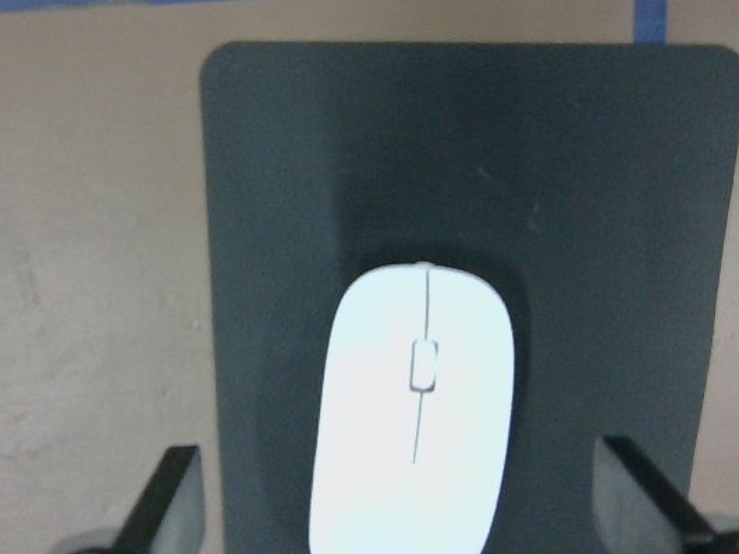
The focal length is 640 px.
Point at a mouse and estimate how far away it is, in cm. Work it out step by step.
Position in the image: (416, 404)
Edge pixels: (320, 403), (509, 424)
Span in pixels = sqrt((509 - 320)^2 + (424 - 403)^2) = 190 px
Real span: about 5.7 cm
Distance from the camera = focal length * real span / span in pixels = 640 * 5.7 / 190 = 19.2 cm
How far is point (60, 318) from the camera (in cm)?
20.0
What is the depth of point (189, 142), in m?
0.19
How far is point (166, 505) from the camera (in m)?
0.12
